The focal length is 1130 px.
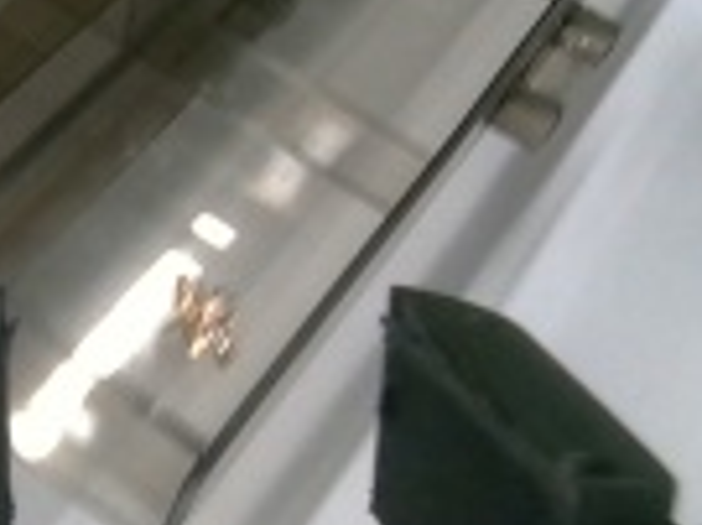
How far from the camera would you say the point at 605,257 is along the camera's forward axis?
0.264m

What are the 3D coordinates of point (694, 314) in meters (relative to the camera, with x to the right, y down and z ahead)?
(0.069, 0.011, 0.260)

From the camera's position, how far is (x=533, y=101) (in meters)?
0.215

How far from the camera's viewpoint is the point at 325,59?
0.281 m

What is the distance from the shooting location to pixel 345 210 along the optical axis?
25.7 centimetres

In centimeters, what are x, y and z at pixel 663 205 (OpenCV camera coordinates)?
(6.7, -1.2, 27.6)

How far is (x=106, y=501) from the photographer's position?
7.93 inches

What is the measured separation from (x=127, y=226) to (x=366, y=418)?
65mm

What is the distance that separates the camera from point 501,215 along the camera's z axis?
26.5cm

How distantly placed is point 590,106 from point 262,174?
0.271 ft

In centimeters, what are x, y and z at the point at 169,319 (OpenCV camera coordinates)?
(-3.8, 1.2, 23.1)

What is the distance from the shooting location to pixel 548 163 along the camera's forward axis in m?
0.277

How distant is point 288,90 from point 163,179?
4.1 cm

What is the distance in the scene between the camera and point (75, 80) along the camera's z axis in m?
0.207

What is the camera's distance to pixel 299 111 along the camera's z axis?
270 millimetres
